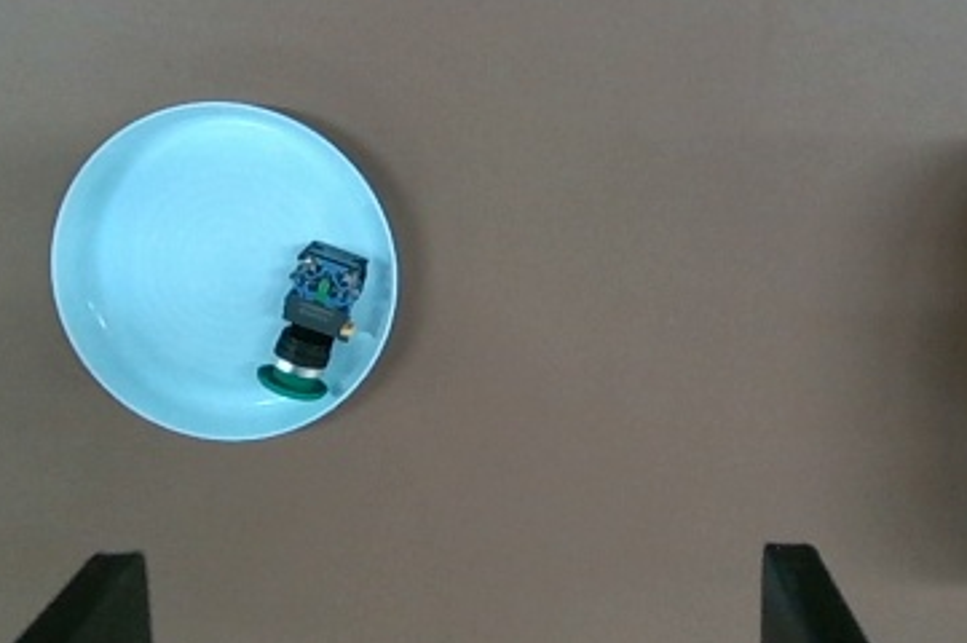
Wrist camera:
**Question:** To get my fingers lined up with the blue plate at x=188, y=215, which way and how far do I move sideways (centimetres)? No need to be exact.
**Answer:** left by 17 cm

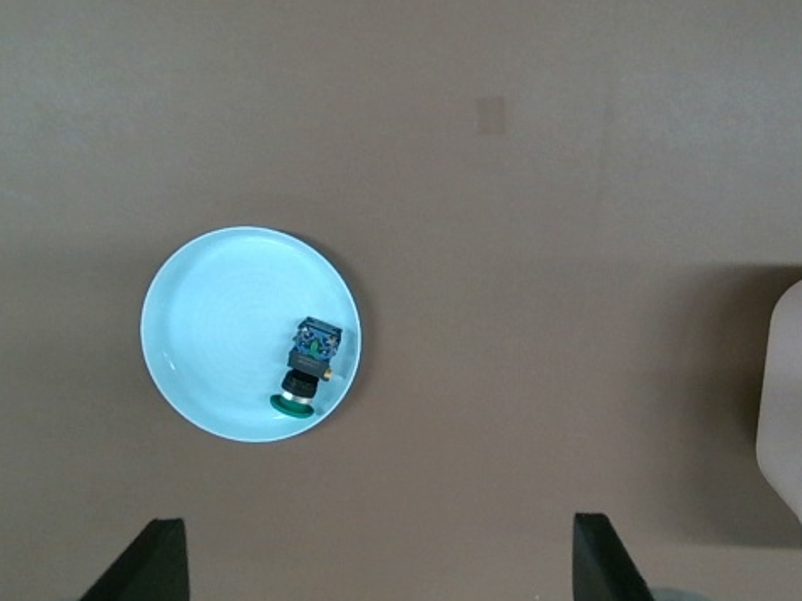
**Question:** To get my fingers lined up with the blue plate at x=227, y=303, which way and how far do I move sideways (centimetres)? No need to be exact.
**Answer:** left by 16 cm

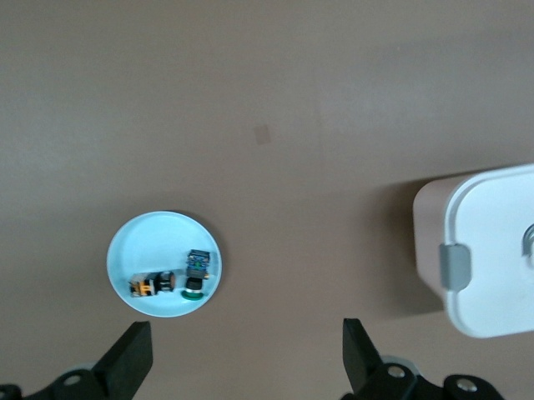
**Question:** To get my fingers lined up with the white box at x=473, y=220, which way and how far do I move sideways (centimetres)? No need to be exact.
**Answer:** right by 27 cm

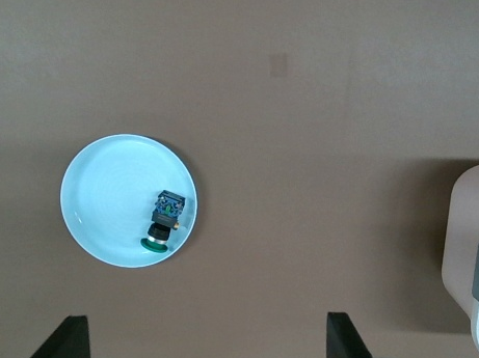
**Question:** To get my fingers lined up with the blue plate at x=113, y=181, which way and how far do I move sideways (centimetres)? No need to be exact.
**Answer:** left by 16 cm

